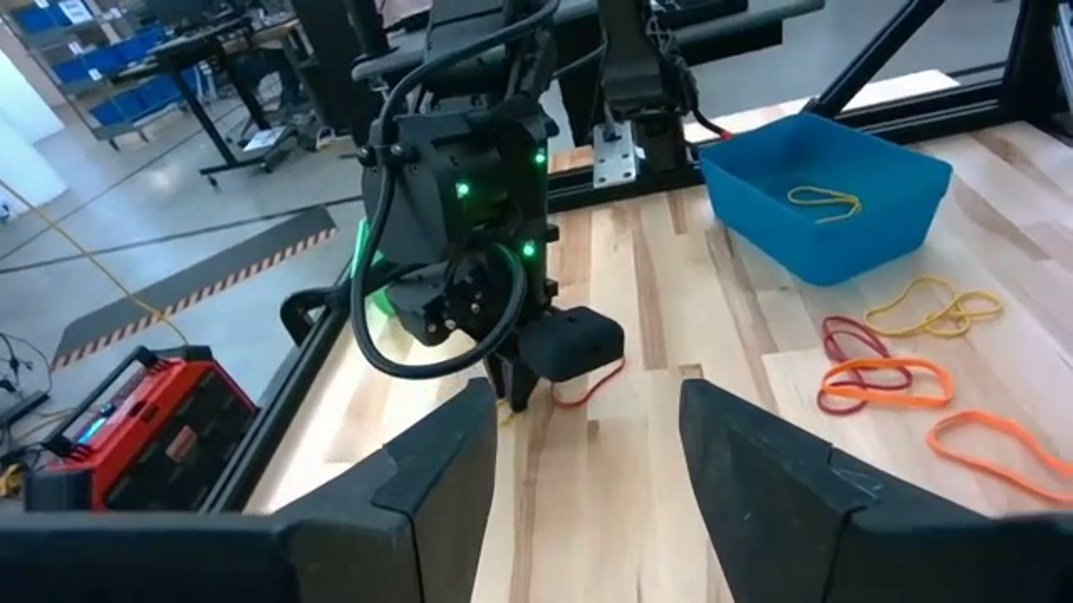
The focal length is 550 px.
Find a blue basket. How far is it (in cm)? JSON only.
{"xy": [802, 151], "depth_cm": 55.4}
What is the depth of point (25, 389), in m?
2.443
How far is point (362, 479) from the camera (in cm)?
6.6
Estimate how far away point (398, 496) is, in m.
0.062
